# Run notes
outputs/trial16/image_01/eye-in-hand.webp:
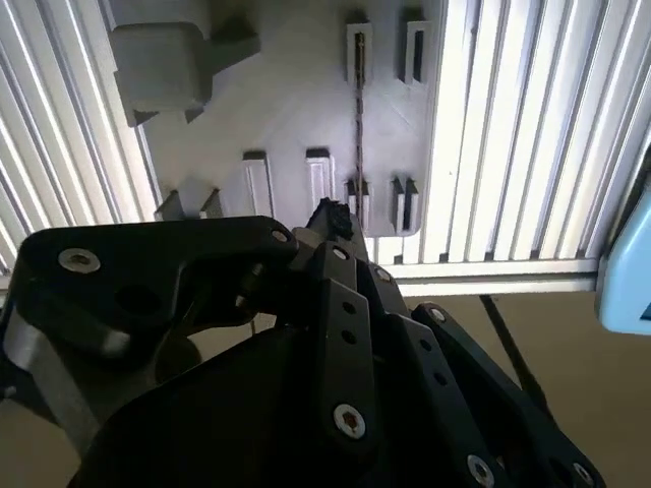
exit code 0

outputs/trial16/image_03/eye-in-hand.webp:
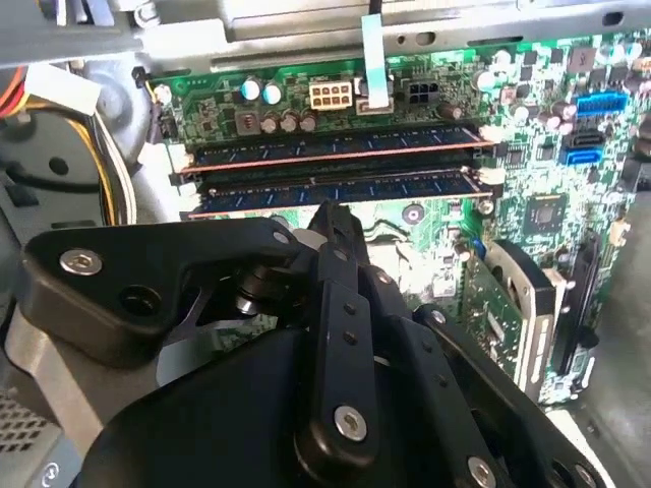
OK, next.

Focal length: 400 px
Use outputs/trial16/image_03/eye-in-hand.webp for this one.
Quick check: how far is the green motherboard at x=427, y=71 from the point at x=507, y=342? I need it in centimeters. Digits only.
13.0
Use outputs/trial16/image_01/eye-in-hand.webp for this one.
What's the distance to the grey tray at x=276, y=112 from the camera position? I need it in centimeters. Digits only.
28.3
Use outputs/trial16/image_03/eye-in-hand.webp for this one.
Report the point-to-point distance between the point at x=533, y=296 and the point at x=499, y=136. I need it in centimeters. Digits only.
7.0
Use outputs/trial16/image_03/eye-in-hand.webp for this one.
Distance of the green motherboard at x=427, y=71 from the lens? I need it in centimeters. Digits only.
18.5
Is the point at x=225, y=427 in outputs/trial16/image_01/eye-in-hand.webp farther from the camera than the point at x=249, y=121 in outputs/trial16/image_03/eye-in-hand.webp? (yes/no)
no
